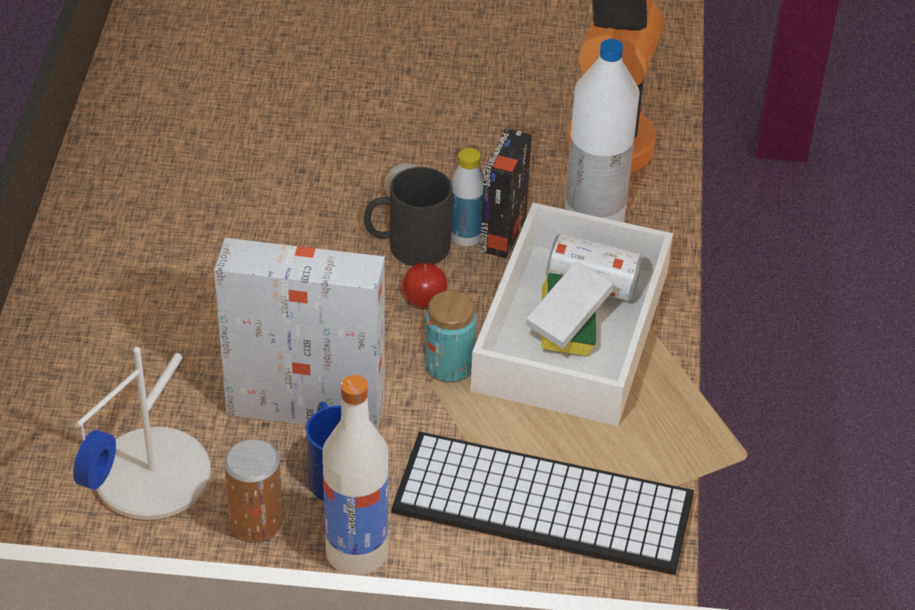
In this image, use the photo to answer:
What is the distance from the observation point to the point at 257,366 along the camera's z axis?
2.495 meters

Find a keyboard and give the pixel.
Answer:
(545,502)

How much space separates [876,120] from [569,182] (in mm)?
1835

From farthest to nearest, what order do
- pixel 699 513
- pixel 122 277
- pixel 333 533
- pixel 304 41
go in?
pixel 699 513 > pixel 304 41 > pixel 122 277 > pixel 333 533

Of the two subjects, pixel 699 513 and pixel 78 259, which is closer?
pixel 78 259

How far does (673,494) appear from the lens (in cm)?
247.6

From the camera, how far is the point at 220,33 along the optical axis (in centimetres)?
313.0

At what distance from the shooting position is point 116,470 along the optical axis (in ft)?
8.149

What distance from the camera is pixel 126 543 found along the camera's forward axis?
2.421m

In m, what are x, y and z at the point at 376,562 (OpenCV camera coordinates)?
(-0.098, 0.311, 2.394)

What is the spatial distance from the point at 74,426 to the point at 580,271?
0.691 meters

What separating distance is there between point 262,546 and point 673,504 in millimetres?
510

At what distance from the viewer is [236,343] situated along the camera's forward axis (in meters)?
2.469

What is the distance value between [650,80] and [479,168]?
0.470m

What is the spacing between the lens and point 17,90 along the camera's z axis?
442.6 centimetres

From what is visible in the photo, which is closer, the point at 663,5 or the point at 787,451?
the point at 663,5

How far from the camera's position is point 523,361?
2.550m

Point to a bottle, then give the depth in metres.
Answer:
[467, 198], 2.742 metres

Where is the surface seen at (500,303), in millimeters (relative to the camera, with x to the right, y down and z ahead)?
(56, -2, 2629)
